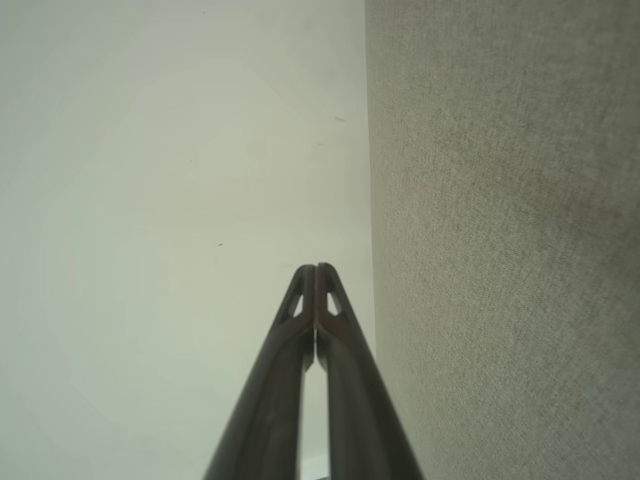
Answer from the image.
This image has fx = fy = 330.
- Looking at this photo, is pixel (355, 130) farther from the camera than pixel (366, 307)?
- No.
- Looking at this photo, is pixel (628, 154) farther from the camera than pixel (483, 247)?
- No.
- What depth does the camera see pixel (87, 174) at? [mm] Roughly is fine.
- Approx. 463 mm.
- Tell me the distance from the viewpoint to pixel (25, 207). [mm] Roughly is fine.
- Approx. 465 mm.
- Estimate how far from the lens pixel (43, 104) is. [mm] Roughly is fine.
- Approx. 405 mm.
- Could you tell me how far apart pixel (25, 207) and pixel (628, 154) really are? [mm] Roughly is fine.
- Approx. 634 mm.
- For the log: distance between pixel (87, 174) and pixel (355, 130)? [mm] Roughly is fine.
- Approx. 388 mm.
